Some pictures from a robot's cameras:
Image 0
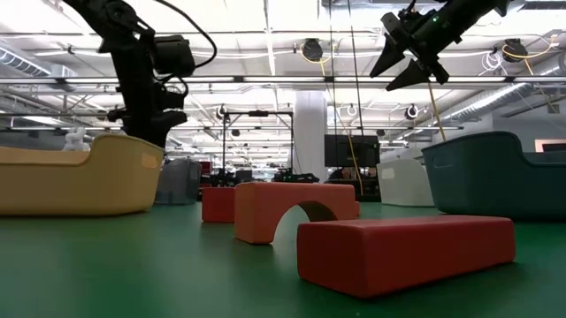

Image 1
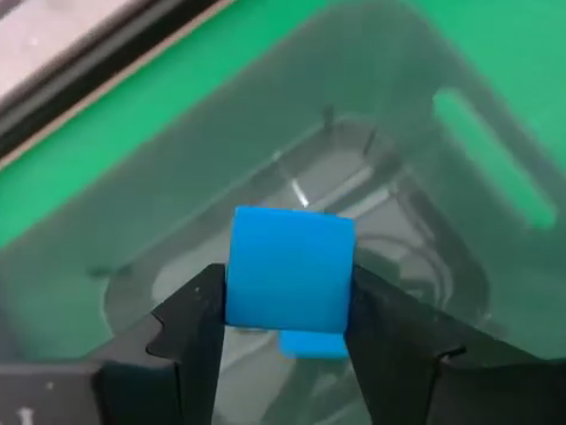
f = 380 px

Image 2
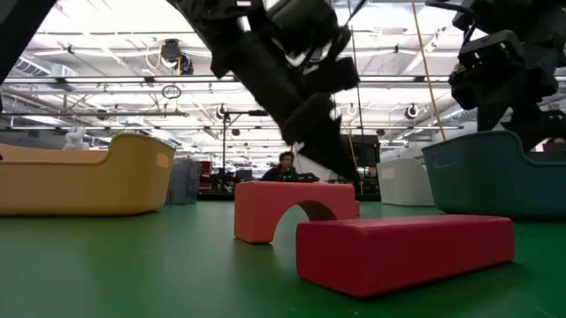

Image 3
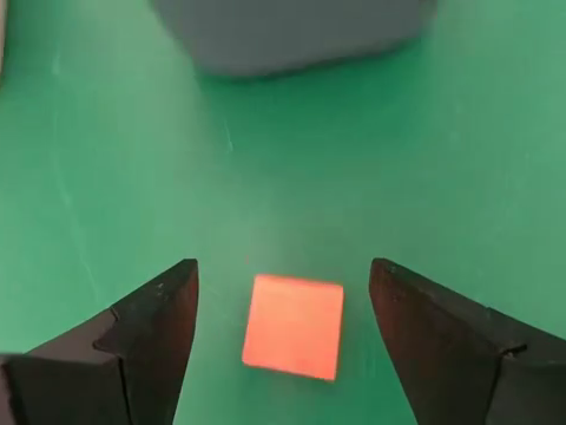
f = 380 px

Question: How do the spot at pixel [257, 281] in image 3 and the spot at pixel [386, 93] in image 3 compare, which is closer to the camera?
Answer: the spot at pixel [257, 281] in image 3

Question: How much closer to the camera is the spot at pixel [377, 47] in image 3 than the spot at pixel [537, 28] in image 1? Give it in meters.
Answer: 0.026 metres

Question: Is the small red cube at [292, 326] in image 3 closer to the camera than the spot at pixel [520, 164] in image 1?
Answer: yes

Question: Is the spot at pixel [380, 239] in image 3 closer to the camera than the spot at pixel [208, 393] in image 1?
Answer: no

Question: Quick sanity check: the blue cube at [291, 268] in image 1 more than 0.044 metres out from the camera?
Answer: yes

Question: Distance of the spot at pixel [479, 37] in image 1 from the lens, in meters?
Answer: about 0.198 metres

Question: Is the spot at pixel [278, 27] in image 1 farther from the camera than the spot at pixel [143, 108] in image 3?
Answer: yes

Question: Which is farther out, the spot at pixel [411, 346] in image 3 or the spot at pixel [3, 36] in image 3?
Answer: the spot at pixel [3, 36] in image 3

